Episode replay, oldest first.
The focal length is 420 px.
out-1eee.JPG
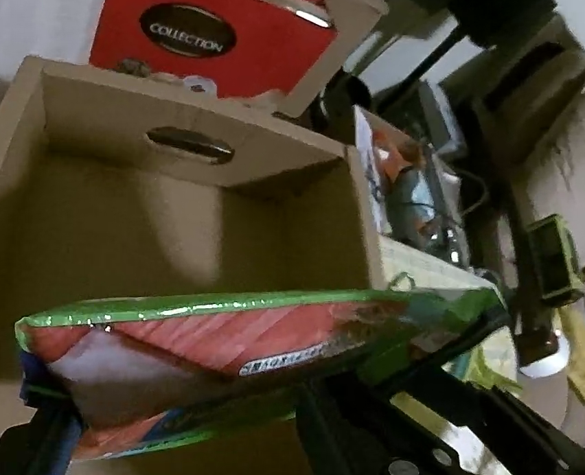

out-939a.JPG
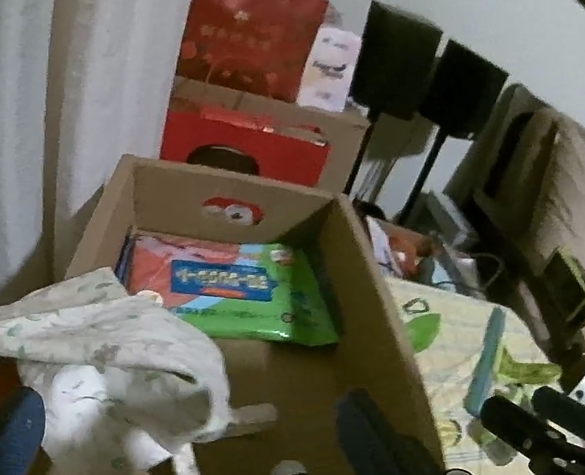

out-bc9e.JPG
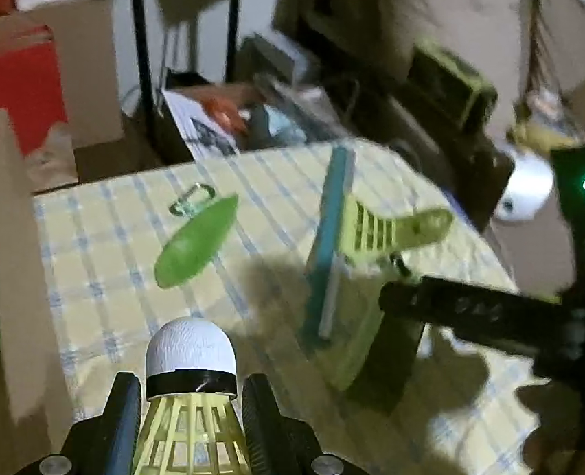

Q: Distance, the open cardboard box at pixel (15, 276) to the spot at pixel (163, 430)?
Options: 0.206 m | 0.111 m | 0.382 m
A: 0.111 m
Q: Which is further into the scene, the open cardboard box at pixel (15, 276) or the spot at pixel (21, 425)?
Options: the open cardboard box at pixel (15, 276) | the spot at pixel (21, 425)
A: the open cardboard box at pixel (15, 276)
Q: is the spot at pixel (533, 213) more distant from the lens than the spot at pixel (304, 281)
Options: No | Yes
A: Yes
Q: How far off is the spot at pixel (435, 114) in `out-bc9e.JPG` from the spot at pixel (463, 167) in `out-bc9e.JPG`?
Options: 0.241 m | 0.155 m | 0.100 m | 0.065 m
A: 0.100 m
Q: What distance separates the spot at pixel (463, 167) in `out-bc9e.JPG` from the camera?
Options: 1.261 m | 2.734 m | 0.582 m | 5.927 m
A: 0.582 m
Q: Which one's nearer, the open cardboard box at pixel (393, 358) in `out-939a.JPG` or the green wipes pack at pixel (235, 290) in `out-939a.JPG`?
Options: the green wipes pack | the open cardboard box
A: the open cardboard box
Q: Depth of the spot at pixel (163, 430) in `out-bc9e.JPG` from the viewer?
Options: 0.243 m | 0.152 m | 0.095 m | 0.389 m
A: 0.095 m
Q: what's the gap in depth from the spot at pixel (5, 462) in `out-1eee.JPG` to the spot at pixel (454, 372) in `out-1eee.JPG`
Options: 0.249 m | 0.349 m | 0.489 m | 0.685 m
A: 0.349 m
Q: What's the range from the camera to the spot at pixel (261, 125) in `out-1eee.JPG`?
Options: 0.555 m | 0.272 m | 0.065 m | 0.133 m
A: 0.272 m
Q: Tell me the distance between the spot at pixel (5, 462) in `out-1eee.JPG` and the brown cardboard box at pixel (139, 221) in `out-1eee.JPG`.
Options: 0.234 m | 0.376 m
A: 0.234 m
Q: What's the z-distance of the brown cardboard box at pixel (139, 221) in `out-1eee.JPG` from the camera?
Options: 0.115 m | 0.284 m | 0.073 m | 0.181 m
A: 0.284 m
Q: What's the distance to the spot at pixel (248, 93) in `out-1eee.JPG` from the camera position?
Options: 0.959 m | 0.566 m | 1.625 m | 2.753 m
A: 0.566 m
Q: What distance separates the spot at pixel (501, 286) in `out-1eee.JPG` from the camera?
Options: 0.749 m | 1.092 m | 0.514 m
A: 0.749 m
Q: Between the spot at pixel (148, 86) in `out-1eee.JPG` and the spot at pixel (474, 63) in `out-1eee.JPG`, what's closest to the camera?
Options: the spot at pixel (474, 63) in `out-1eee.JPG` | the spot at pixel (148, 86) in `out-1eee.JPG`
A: the spot at pixel (148, 86) in `out-1eee.JPG`
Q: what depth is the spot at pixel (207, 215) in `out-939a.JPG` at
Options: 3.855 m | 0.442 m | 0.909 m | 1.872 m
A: 0.442 m
